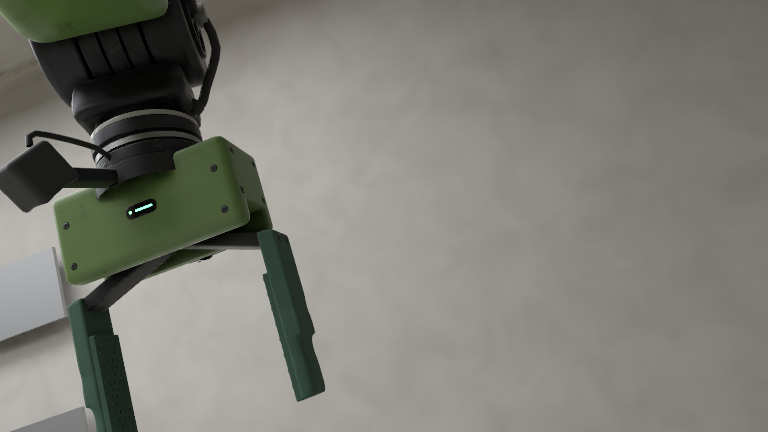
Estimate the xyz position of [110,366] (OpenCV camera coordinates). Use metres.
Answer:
(-0.157, 0.087, 0.332)

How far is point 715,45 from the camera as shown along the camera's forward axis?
11.391 feet

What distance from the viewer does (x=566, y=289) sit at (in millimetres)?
3386

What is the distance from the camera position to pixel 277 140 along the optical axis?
12.907 ft

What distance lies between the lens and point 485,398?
3364 millimetres

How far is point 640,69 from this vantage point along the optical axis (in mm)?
3535

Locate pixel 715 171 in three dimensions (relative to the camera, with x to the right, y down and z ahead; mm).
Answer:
(1918, -257, 3342)

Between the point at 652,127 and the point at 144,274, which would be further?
the point at 652,127

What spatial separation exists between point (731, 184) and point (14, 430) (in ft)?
15.434

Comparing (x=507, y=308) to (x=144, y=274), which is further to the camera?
(x=507, y=308)

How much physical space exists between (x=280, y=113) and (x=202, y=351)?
1.668m

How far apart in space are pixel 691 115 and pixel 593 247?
3.215ft

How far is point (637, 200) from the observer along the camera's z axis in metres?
3.398

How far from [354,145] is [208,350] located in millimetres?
1642

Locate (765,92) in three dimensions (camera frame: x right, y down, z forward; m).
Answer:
(2.224, -0.720, 3.367)

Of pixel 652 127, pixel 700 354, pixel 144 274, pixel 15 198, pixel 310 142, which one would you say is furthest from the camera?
pixel 310 142

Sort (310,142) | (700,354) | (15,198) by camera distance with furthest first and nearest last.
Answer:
(310,142)
(700,354)
(15,198)

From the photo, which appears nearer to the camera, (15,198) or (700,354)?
(15,198)

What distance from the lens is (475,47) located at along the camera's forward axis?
3.773m

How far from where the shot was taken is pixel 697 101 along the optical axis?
135.17 inches

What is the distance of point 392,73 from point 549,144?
3.707ft

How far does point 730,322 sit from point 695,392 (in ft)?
1.417

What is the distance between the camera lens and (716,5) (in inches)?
138.35
